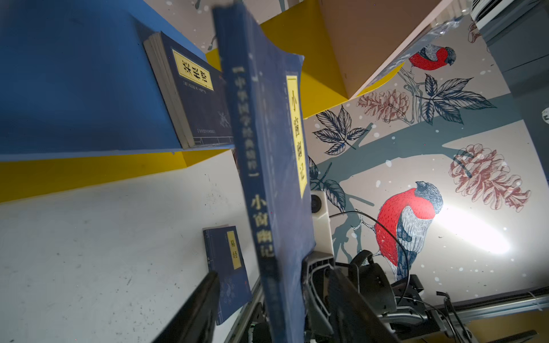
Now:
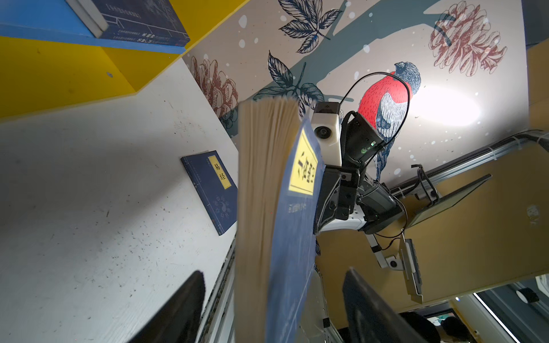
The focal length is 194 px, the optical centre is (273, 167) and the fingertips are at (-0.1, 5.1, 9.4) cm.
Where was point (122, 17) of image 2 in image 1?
[204, 136]
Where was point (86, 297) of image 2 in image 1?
out of view
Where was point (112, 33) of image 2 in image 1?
[194, 146]
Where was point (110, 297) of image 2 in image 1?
out of view
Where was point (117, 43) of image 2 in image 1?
[193, 149]
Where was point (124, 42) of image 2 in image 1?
[198, 149]
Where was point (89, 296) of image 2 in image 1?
out of view
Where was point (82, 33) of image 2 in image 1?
[175, 147]
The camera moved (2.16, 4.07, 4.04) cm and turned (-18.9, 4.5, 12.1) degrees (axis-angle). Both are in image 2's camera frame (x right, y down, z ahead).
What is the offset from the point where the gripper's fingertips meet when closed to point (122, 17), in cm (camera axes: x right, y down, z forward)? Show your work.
Match in image 1: (204, 136)
Lens distortion: small, but non-square pixels can throw off triangulation
Estimated depth ≈ 19.2 cm
Right of the camera ≈ -15.0 cm
Down from the camera ≈ -13.9 cm
From the fingertips = (right, down, depth) - fingertips = (-15.0, -13.9, 19.2) - (-0.1, 5.1, 9.4) = (-14.9, -19.0, 9.8) cm
Would closing now pinch that exact spot? no
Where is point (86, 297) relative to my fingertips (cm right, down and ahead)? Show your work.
Match in image 1: out of view, so can't triangulate
Estimated depth ≈ 20.6 cm
Right of the camera ≈ -19.9 cm
Down from the camera ≈ 13.0 cm
From the fingertips = (right, down, depth) - fingertips = (-19.9, 13.0, 20.6) - (-0.1, 5.1, 9.4) = (-19.8, 7.9, 11.2) cm
Would closing now pinch that exact spot? no
